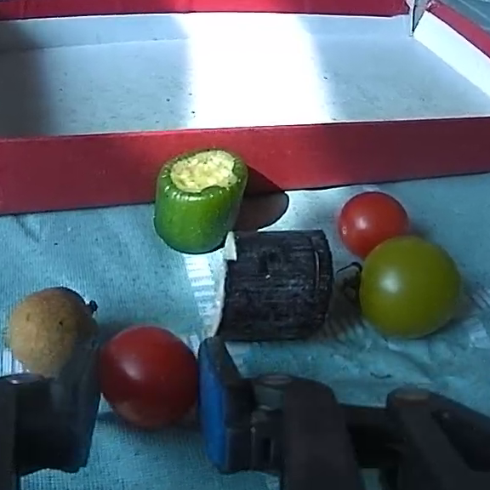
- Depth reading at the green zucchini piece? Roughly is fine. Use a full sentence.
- The depth of the green zucchini piece is 222 mm.
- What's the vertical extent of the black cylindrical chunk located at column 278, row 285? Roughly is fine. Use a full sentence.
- The black cylindrical chunk located at column 278, row 285 rises 30 mm from the table.
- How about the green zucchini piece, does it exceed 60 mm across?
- No.
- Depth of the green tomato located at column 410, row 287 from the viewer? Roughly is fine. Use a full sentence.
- The estimated depth of the green tomato located at column 410, row 287 from the camera is 185 mm.
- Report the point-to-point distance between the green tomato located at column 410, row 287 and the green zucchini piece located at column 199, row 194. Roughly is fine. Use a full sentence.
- Between the green tomato located at column 410, row 287 and the green zucchini piece located at column 199, row 194, the distance is 79 mm.
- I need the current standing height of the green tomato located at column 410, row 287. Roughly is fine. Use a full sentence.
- The green tomato located at column 410, row 287 rises 27 mm from the table.
